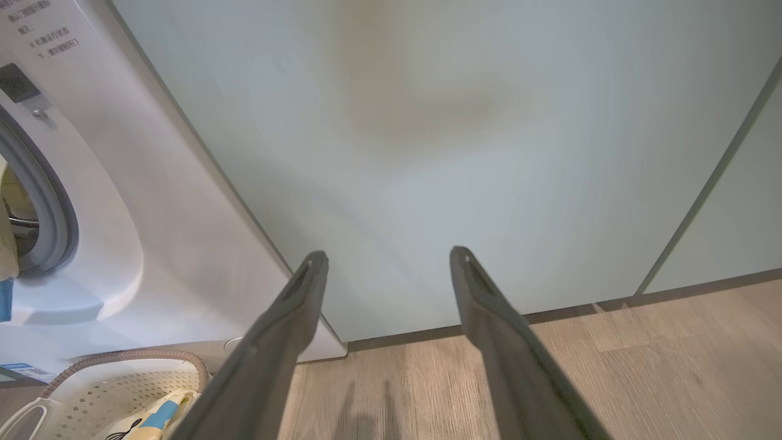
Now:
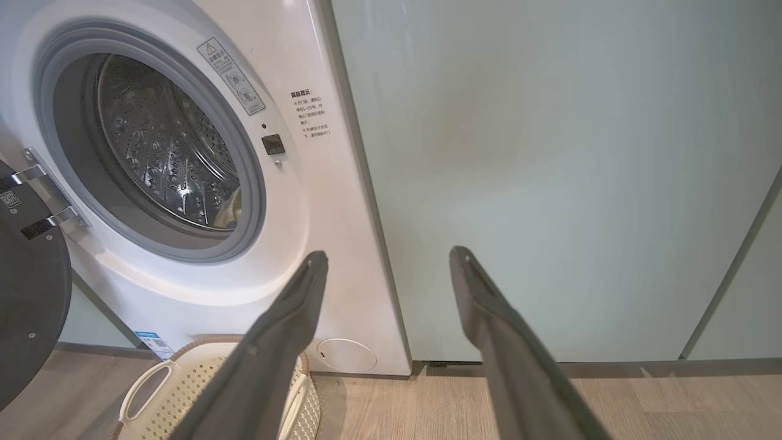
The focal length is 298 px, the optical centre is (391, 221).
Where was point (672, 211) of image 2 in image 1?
[648, 123]
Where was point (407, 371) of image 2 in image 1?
[342, 353]
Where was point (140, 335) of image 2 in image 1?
[10, 367]
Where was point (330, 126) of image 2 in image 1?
[73, 29]
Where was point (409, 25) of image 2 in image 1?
out of view
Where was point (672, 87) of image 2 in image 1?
out of view
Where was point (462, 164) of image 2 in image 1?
[332, 75]
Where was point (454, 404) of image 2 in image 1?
[400, 377]
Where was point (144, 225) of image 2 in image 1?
out of view
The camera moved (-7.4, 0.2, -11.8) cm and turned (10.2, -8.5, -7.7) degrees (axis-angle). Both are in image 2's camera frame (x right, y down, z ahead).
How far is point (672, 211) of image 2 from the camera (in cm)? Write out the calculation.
In image 1: (648, 123)
Lens distortion: too large to triangulate
Depth by eye ≈ 31.5 cm
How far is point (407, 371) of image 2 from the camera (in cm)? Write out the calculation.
In image 1: (342, 353)
Lens distortion: small
Corrected for the turn = (342, 353) rotated by (-10.2, 8.5, 7.7) degrees = (362, 414)
Shift in x = 362 − 407 = -45 px
Pixels from centre = 362 − 391 = -29 px
Depth = (focal length × move right − pixels from centre × move ahead) ÷ shift = (298 × (-7.4) − (-29) × (-11.8)) ÷ (-45) = (-2205.2 − 342.2) ÷ (-45) = -2547.4 ÷ (-45) = 56.6 cm
